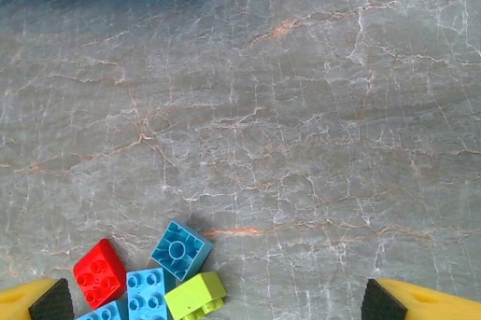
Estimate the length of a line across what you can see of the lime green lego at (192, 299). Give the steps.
Real size ≈ 4.1 cm
Opposite edges: (170, 311), (222, 285)
Size in pixels = √((222 − 170)² + (311 − 285)²) = 58 px
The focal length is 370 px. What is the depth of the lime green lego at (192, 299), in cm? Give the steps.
Distance = focal length × real size ÷ size in pixels = 370 × 4.1 ÷ 58 = 26.2 cm
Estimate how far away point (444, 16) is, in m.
0.263
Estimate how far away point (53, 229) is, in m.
0.337
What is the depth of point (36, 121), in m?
0.380
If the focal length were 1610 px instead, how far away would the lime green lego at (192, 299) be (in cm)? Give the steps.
Distance = focal length × real size ÷ size in pixels = 1610 × 4.1 ÷ 58 = 113.8 cm
